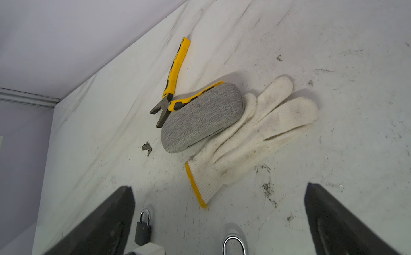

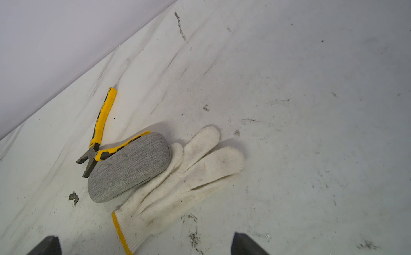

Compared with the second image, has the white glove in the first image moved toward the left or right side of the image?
Right.

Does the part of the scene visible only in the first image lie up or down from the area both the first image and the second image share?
Down.

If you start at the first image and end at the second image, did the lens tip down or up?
Up.

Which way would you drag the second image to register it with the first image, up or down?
Up.

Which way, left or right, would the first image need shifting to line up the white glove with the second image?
Left.

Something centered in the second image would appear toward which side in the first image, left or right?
Right.

